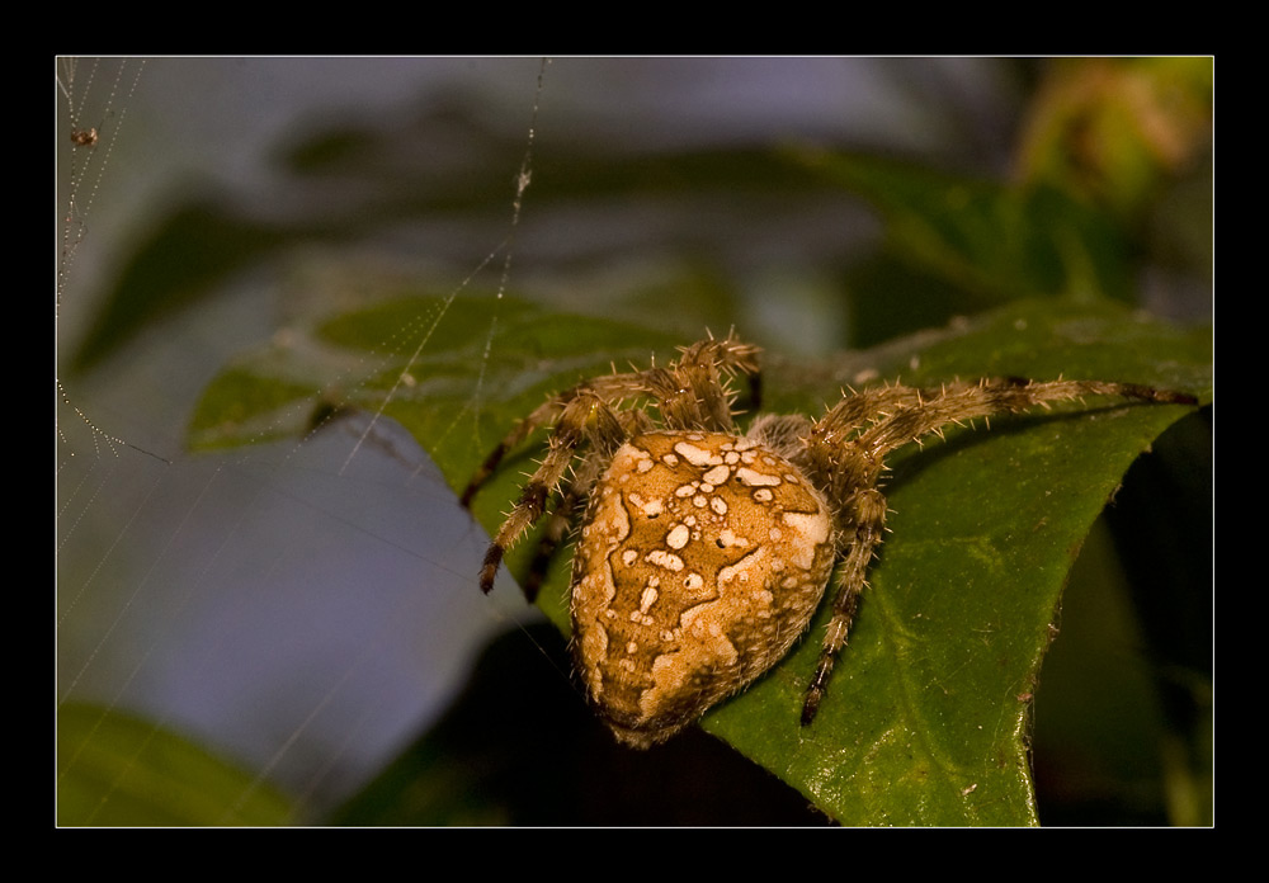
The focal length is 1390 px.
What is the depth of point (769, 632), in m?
0.054
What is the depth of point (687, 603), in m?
0.053
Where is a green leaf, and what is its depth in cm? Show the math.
Pixel: (929, 569)
Edge pixels: (229, 371), (1203, 515)
Apparent size = √((1203 - 229)² + (515 - 371)²) = 985 px
True size ≈ 3.9 cm
Distance = focal length · true size / apparent size = 1390 · 3.9 / 985 = 5.5 cm
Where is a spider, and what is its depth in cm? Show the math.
Pixel: (721, 523)
Edge pixels: (482, 589), (1188, 396)
Apparent size = √((1188 - 482)² + (589 - 396)²) = 732 px
True size ≈ 2.9 cm
Distance = focal length · true size / apparent size = 1390 · 2.9 / 732 = 5.5 cm
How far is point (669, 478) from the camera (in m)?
0.056
